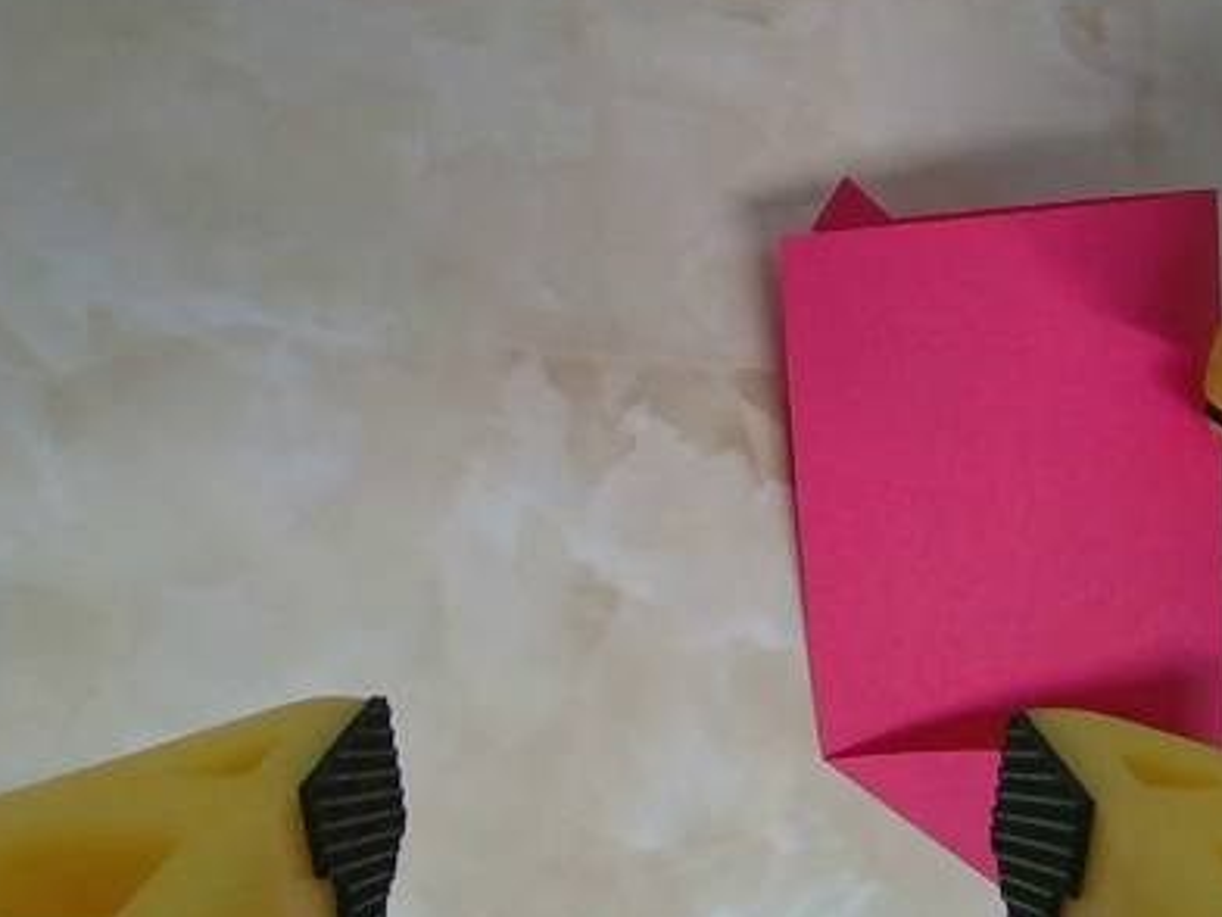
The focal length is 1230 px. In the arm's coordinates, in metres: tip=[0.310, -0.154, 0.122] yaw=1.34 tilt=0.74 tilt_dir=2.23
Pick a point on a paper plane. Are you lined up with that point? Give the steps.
Paper plane: at (1008, 463)
Where the gripper would land, going straight down: (346, 595)
Offset right in the picture ≈ 0.119 m
Offset up in the picture ≈ 0.020 m
Picture right, in the arm's axes = (cos(yaw), sin(yaw)) = (cos(1.34), sin(1.34)) = (0.229, 0.973)
Picture up, in the arm's axes = (-sin(yaw), cos(yaw)) = (-0.973, 0.229)
Move = offset right · picture right + offset up · picture up = 0.119 · (0.229, 0.973) + 0.020 · (-0.973, 0.229) = (0.008, 0.120) m
Goal = tip + move = (0.310, -0.154) + (0.008, 0.120) = (0.318, -0.034) m
Distance to move = √(0.008² + 0.120²) = 0.120 m
Lined up (within 0.02 m)? 0.120 ≥ 0.02, so no
